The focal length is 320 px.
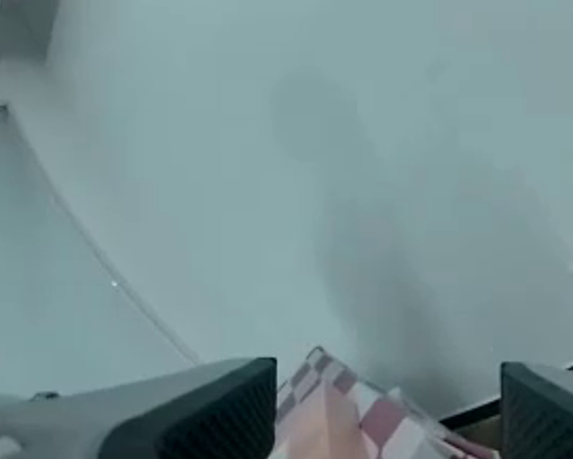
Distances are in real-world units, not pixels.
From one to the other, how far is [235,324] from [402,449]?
99.3 centimetres

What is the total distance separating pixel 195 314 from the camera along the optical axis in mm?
1261

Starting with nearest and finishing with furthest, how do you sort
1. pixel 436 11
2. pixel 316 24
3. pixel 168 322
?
pixel 436 11, pixel 316 24, pixel 168 322

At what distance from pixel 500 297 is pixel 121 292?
4.099 feet

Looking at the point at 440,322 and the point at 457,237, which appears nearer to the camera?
the point at 457,237

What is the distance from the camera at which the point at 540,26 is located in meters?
0.421

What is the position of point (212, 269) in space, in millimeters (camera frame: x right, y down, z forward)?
(-261, 140, 1158)

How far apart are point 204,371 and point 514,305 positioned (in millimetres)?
885

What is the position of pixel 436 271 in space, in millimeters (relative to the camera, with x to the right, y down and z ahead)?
(388, 118, 772)

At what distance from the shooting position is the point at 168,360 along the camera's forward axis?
1117mm

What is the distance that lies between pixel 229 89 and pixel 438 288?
2.628 feet

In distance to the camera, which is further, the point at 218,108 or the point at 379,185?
the point at 218,108

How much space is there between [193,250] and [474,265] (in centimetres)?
92.3

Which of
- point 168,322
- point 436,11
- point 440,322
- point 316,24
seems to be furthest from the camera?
point 168,322

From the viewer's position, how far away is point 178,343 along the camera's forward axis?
1.164 meters

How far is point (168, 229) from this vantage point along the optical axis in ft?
3.937

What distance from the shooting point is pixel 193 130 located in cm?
98.3

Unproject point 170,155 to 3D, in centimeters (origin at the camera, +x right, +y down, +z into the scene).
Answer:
(-39.0, -23.7, 106.5)

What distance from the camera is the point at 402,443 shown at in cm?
29.8

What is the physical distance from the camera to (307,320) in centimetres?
105.6

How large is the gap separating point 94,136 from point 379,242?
47.63 inches

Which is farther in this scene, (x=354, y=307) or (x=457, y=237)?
(x=354, y=307)

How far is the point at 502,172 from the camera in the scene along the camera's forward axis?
1.921 ft
